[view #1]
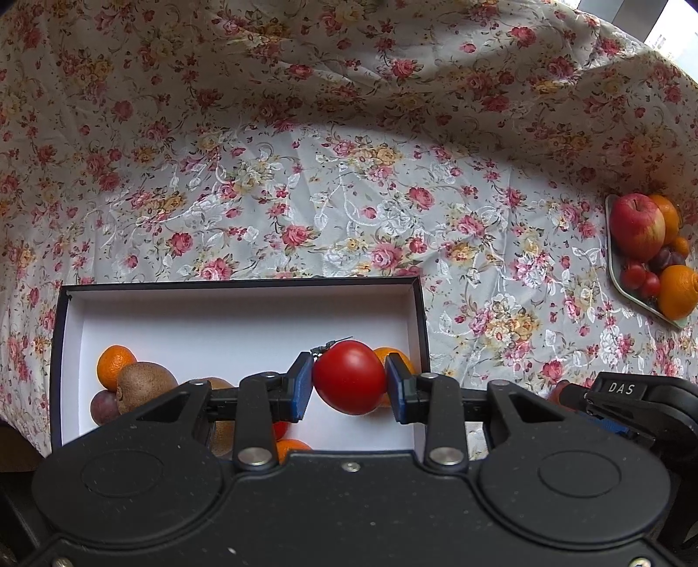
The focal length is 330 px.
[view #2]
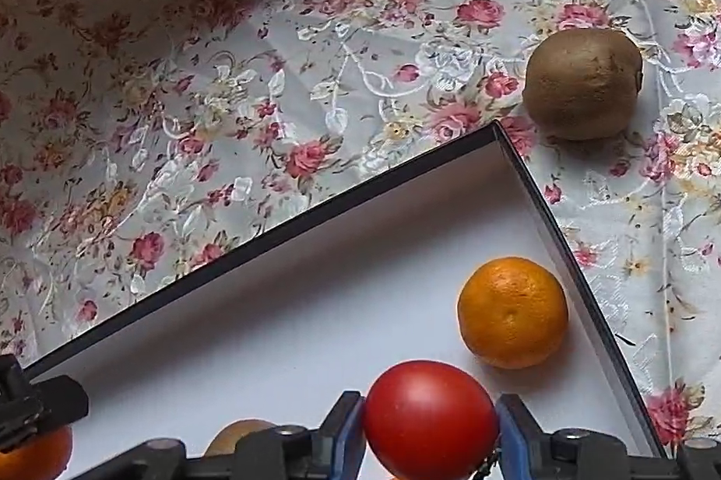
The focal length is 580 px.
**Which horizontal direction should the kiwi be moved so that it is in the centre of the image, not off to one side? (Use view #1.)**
right

